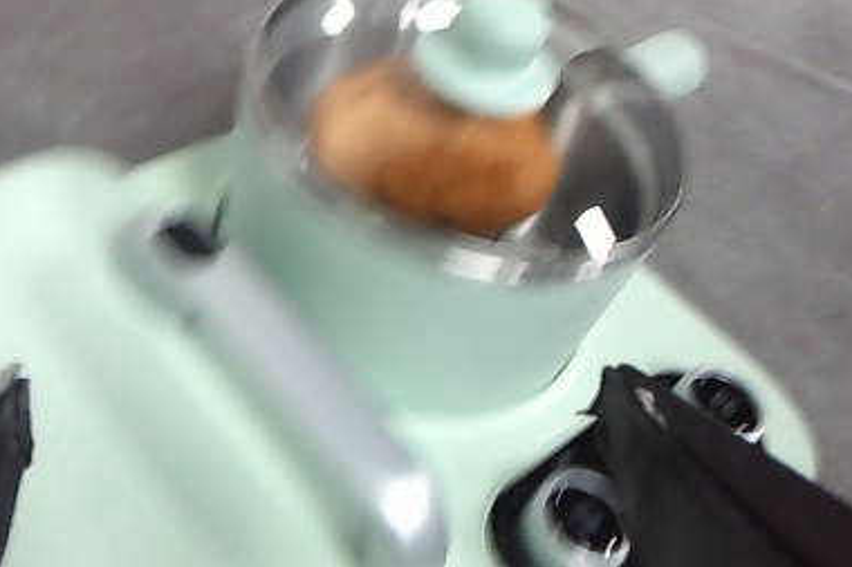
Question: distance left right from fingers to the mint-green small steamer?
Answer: Best guess: 1.6 inches to the right.

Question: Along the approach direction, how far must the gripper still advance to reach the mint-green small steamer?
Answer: Estimated 7.1 inches.

